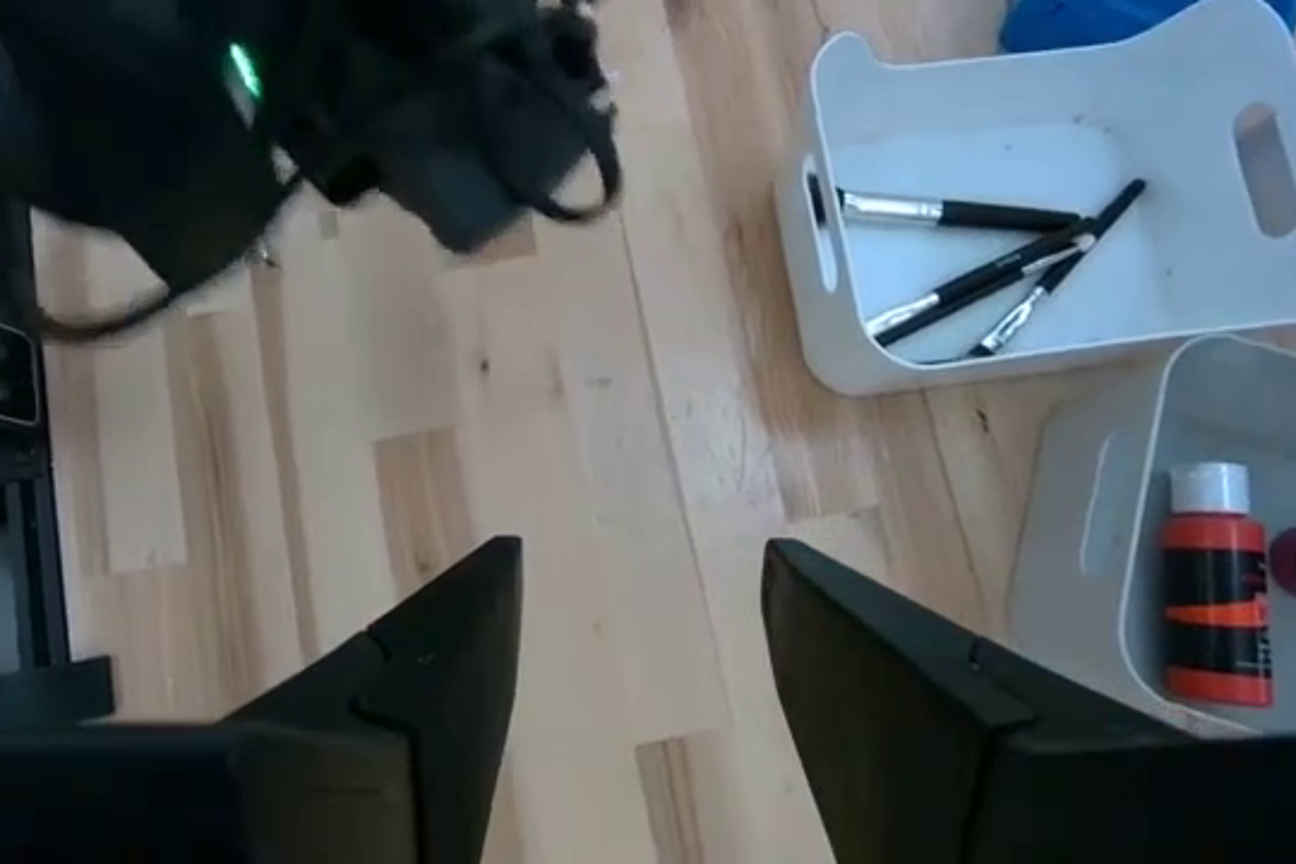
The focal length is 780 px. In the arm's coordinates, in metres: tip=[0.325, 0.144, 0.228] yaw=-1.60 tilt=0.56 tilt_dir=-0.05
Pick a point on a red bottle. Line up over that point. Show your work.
Red bottle: pixel (1213, 538)
Where the gripper would land: (589, 586)
Offset right in the picture ≈ 0.262 m
Offset up in the picture ≈ 0.020 m
Picture right, in the arm's axes = (cos(yaw), sin(yaw)) = (cos(-1.60), sin(-1.60)) = (-0.029, -1.000)
Picture up, in the arm's axes = (-sin(yaw), cos(yaw)) = (1.000, -0.029)
Move = offset right × picture right + offset up × picture up = 0.262 × (-0.029, -1.000) + 0.020 × (1.000, -0.029) = (0.012, -0.263) m
Goal = tip + move = (0.325, 0.144) + (0.012, -0.263) = (0.337, -0.119) m
Length of the move = √(0.012² + (-0.263)²) = 0.263 m
Already lined up (within 0.02 m)? 0.263 ≥ 0.02, so no
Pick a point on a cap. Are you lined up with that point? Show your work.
Cap: pixel (1208, 483)
Where the gripper would land: (589, 586)
Offset right in the picture ≈ 0.265 m
Offset up in the picture ≈ 0.044 m
Picture right, in the arm's axes = (cos(yaw), sin(yaw)) = (cos(-1.60), sin(-1.60)) = (-0.029, -1.000)
Picture up, in the arm's axes = (-sin(yaw), cos(yaw)) = (1.000, -0.029)
Move = offset right × picture right + offset up × picture up = 0.265 × (-0.029, -1.000) + 0.044 × (1.000, -0.029) = (0.036, -0.266) m
Goal = tip + move = (0.325, 0.144) + (0.036, -0.266) = (0.361, -0.122) m
Length of the move = √(0.036² + (-0.266)²) = 0.268 m
Lined up (within 0.02 m)? 0.268 ≥ 0.02, so no
